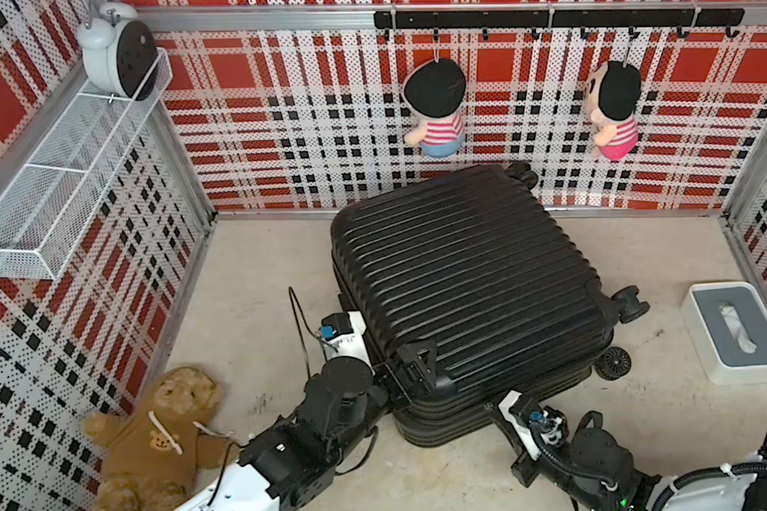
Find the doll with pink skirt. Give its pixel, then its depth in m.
(615, 90), 0.976 m
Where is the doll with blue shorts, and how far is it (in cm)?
(432, 88), 93.9 cm
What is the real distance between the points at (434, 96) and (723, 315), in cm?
65.1
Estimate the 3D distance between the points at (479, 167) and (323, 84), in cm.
33.2
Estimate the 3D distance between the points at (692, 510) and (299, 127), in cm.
94.2
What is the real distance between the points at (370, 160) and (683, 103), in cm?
64.1
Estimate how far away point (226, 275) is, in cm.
114.3
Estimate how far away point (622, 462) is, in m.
0.640
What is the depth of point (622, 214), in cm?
130.4
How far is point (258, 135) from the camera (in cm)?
112.8
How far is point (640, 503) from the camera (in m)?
0.665
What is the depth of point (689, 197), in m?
1.254
